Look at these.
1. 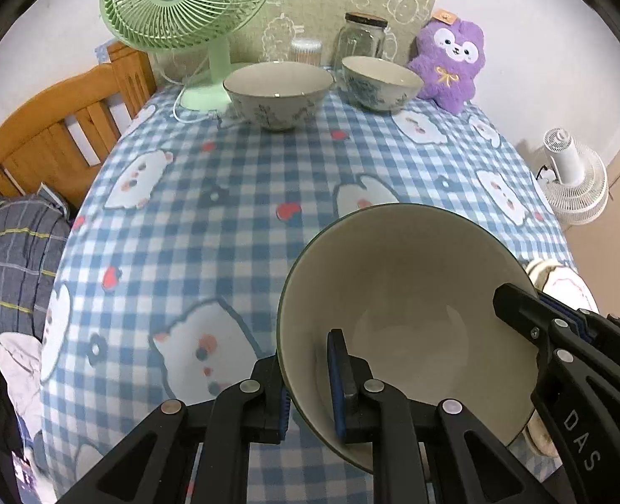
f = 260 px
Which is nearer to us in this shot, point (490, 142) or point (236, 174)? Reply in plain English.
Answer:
Of the two, point (490, 142) and point (236, 174), the one nearest the camera is point (236, 174).
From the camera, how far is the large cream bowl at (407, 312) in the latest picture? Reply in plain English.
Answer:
The z-distance from the camera to the large cream bowl at (407, 312) in the latest picture is 5.2 in.
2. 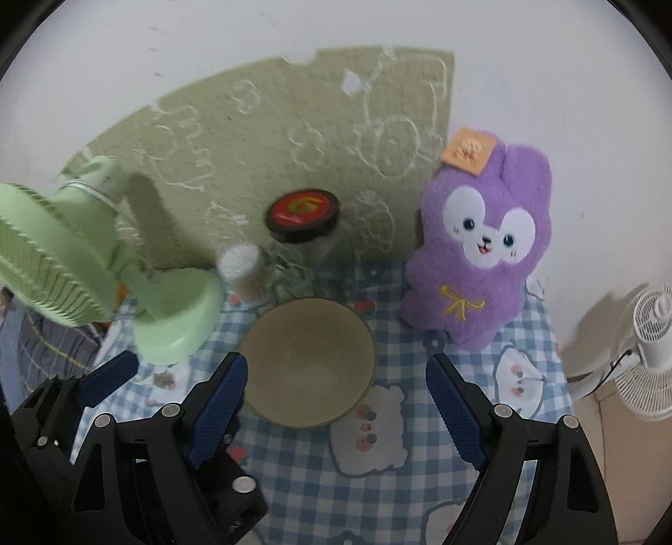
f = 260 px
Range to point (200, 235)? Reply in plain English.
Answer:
The estimated depth of point (200, 235) from the camera is 14.1 in.
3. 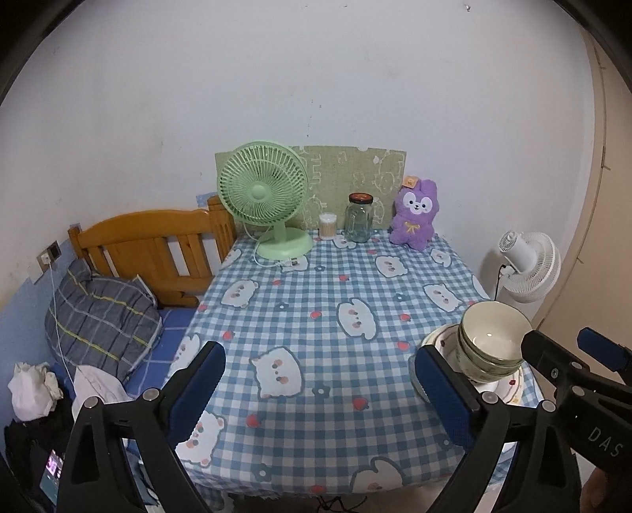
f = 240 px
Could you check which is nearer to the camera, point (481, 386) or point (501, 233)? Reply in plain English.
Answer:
Checking point (481, 386) against point (501, 233), the one with less depth is point (481, 386).
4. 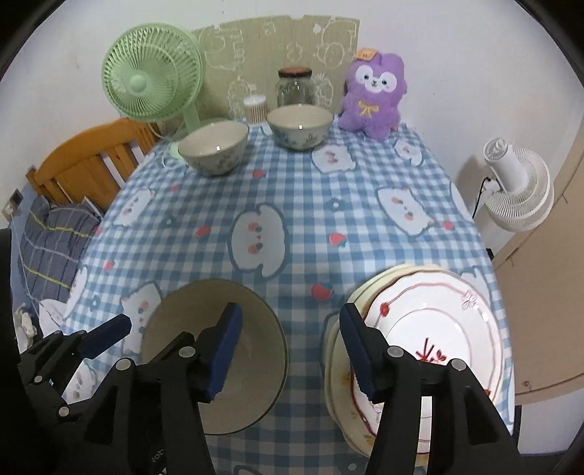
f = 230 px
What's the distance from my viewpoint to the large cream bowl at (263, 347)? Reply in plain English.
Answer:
Looking through the camera, the large cream bowl at (263, 347) is about 5.8 in away.
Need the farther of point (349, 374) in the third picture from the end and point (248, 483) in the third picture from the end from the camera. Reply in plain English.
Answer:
Of the two, point (349, 374) in the third picture from the end and point (248, 483) in the third picture from the end, the farther is point (349, 374) in the third picture from the end.
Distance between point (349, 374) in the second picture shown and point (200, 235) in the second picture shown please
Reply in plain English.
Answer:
Straight-line distance, point (349, 374) in the second picture shown to point (200, 235) in the second picture shown: 11.7 in.
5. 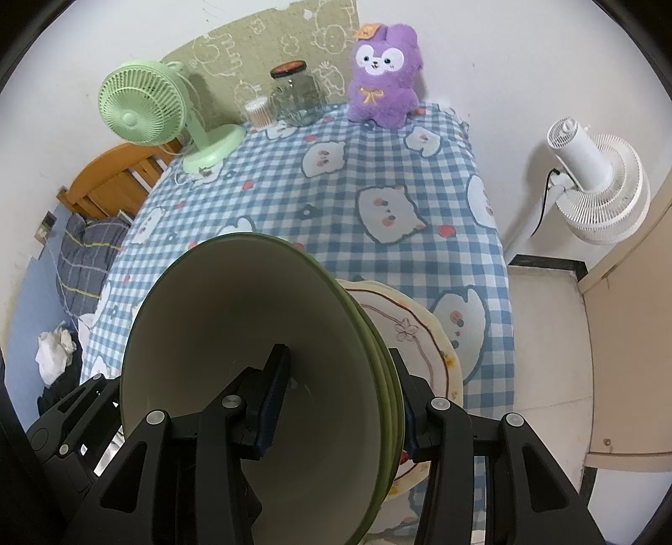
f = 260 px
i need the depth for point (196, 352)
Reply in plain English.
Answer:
Point (196, 352) sits 4.6 in from the camera.
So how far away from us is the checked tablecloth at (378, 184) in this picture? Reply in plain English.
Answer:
From the viewpoint of this photo, the checked tablecloth at (378, 184) is 13.7 in away.
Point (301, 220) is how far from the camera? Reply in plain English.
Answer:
The distance from the camera to point (301, 220) comes out to 13.6 in.
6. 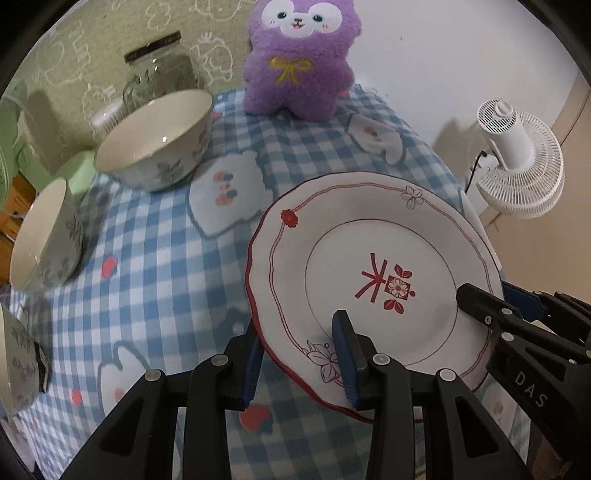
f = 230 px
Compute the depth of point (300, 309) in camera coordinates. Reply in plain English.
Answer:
Along the camera's viewing axis, point (300, 309) is 4.8 in out.
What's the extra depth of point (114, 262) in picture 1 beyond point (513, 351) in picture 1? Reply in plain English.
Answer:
The depth of point (114, 262) in picture 1 exceeds that of point (513, 351) in picture 1 by 3.9 in.
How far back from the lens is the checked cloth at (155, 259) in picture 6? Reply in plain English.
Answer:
The distance from the camera to the checked cloth at (155, 259) in picture 6 comes out to 6.4 in.
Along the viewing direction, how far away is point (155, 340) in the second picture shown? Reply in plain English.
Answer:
The distance between the lens and point (155, 340) in the second picture shown is 11.6 in.
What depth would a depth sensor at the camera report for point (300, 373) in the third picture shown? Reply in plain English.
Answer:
In camera coordinates, point (300, 373) in the third picture shown has a depth of 14.9 in.
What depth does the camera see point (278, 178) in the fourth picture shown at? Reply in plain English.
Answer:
Point (278, 178) in the fourth picture shown lies at roughly 14.1 in from the camera.
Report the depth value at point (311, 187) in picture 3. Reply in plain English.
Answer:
Along the camera's viewing axis, point (311, 187) in picture 3 is 28.3 in out.
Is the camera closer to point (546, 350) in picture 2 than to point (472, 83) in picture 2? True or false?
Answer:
False.
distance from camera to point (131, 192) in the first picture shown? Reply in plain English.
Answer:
From where the picture was taken, point (131, 192) in the first picture shown is about 9.2 in away.
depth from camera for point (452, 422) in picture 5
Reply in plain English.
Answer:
The camera sees point (452, 422) in picture 5 at a depth of 2.6 in.
